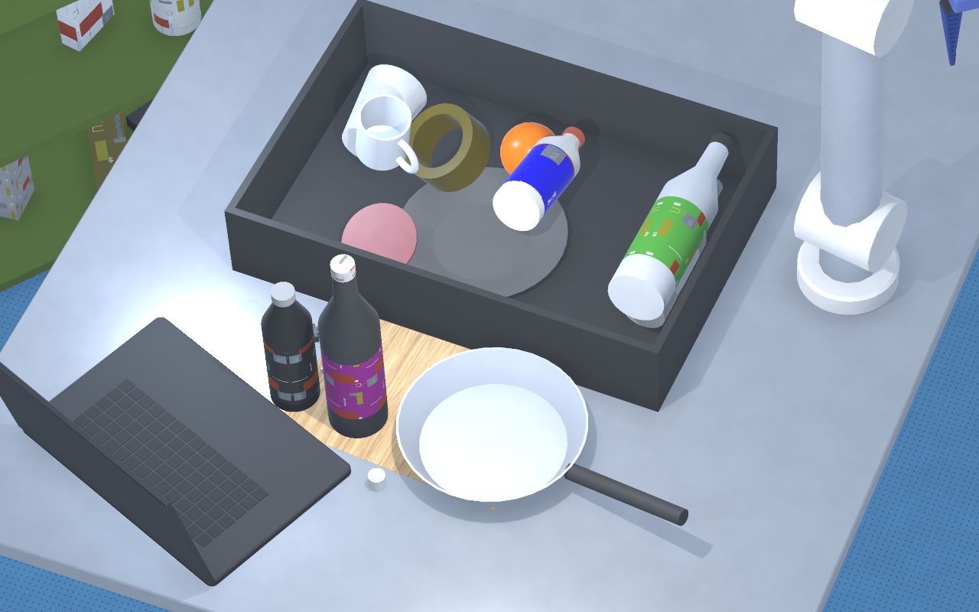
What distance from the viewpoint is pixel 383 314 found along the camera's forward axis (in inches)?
203.53

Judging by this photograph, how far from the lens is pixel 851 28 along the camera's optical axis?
186.06 inches

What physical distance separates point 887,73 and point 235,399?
39.70 inches

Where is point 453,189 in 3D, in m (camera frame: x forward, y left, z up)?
(5.254, 0.046, 0.152)

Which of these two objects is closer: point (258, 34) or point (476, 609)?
point (476, 609)

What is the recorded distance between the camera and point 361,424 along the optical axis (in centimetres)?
504.1

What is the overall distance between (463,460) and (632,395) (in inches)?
9.08

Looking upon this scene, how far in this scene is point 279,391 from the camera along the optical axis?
5.07 meters

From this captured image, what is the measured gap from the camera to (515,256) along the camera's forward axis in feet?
17.15

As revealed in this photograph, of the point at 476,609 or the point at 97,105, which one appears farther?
the point at 97,105

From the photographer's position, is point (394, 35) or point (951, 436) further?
point (951, 436)

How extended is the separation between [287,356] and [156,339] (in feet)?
0.78

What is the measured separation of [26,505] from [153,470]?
16.3 cm

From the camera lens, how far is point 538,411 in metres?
5.07

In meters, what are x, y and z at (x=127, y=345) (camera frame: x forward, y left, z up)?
(5.155, 0.463, -0.050)

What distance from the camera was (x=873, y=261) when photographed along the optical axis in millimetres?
5078

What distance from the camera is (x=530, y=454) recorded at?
16.511 ft

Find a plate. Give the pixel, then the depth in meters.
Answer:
(482, 239), 5.248 meters
